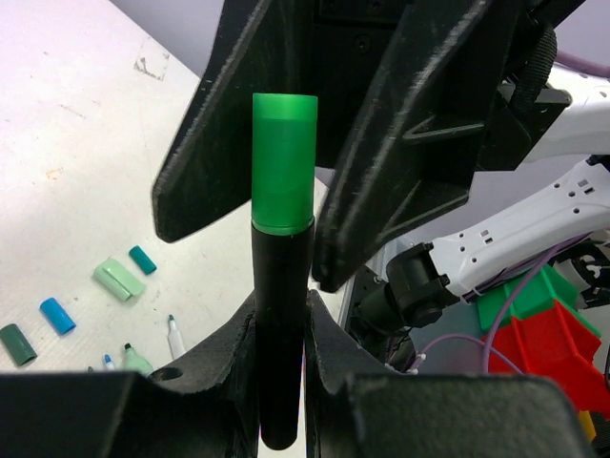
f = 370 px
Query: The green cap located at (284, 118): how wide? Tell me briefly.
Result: Around 15mm across.
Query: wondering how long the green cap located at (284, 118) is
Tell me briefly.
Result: I make the green cap located at (284, 118) about 32mm.
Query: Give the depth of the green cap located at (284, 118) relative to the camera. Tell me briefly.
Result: Somewhere near 82mm.
